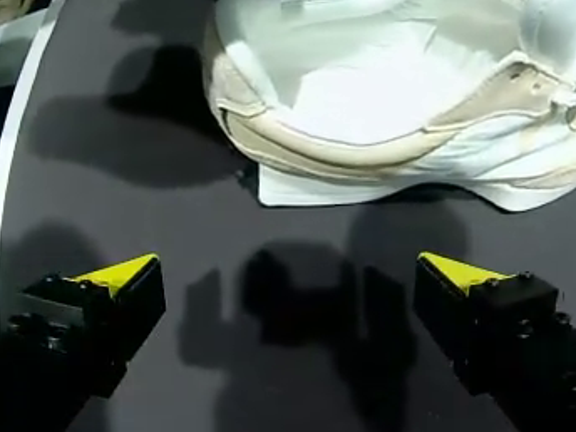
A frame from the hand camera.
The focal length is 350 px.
**Question:** Checking: how far is the spot at pixel (46, 56) from my camera right now?
A: 399 mm
B: 277 mm
**Answer:** B

**Question:** Is it the case that the spot at pixel (223, 416) lies farther from the camera than the spot at pixel (524, 84)?
A: No
B: Yes
**Answer:** B

**Question:** Camera distance of the spot at pixel (161, 360)?
A: 96 mm
B: 20 mm
C: 211 mm
D: 44 mm
**Answer:** C

**Question:** which is nearer, the spot at pixel (503, 305) or the spot at pixel (92, 220)
A: the spot at pixel (92, 220)
B: the spot at pixel (503, 305)
**Answer:** B

**Question:** Is the spot at pixel (459, 302) nearer than 40 mm to the camera or not?
A: No
B: Yes
**Answer:** A

**Question:** Compute the norm of the vector from the spot at pixel (161, 360) to the spot at pixel (46, 56).
A: 677 mm
B: 3260 mm
C: 309 mm
D: 1486 mm
**Answer:** C

**Question:** Give an estimate of the distance between the spot at pixel (92, 220) and the spot at pixel (503, 305).
A: 252 mm
B: 472 mm
**Answer:** A

